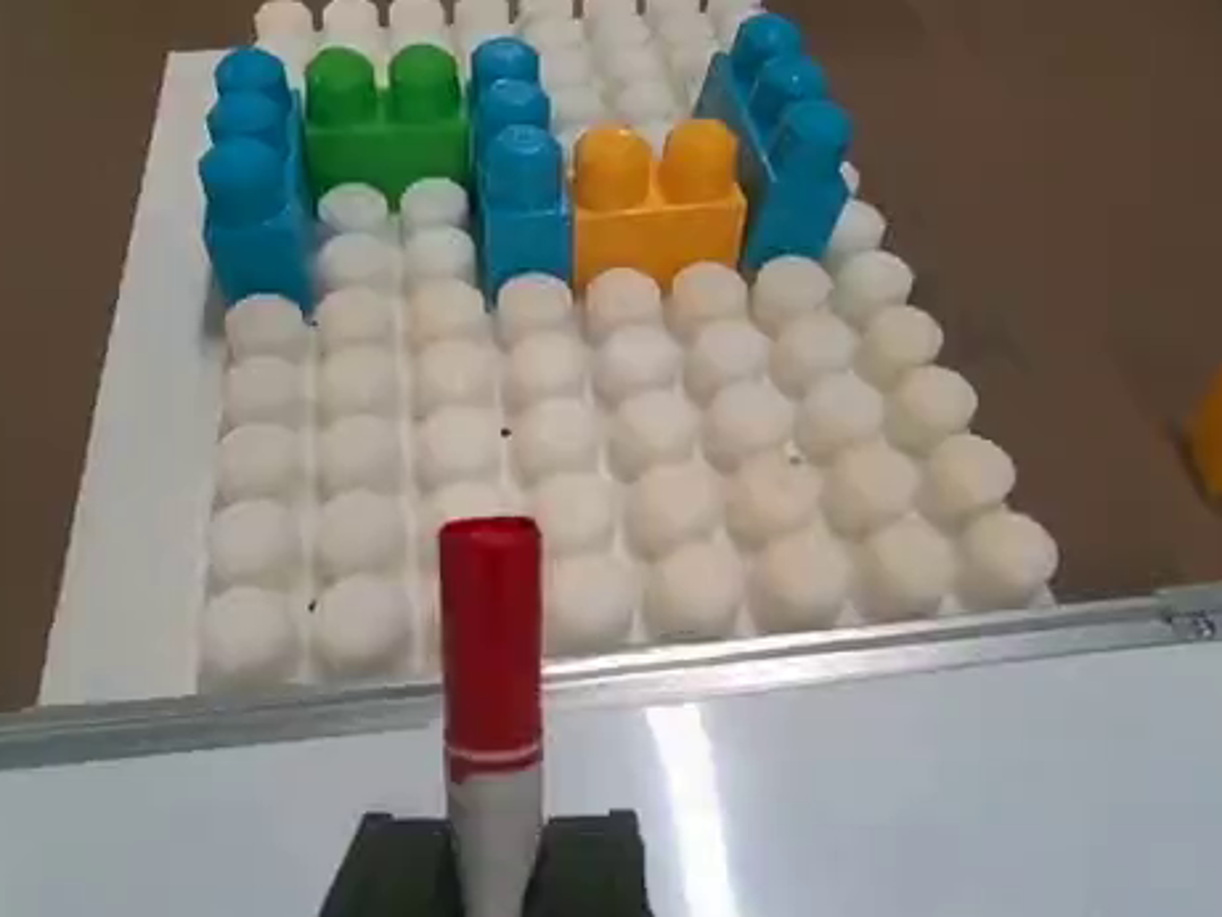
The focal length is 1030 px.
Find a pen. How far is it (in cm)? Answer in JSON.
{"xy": [491, 671], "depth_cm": 12.4}
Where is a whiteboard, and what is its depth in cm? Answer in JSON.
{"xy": [982, 830], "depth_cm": 25.8}
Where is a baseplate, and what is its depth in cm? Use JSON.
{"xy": [584, 488], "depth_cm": 31.0}
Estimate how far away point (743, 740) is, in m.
0.27
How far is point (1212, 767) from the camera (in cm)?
26.9
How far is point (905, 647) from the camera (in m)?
0.29
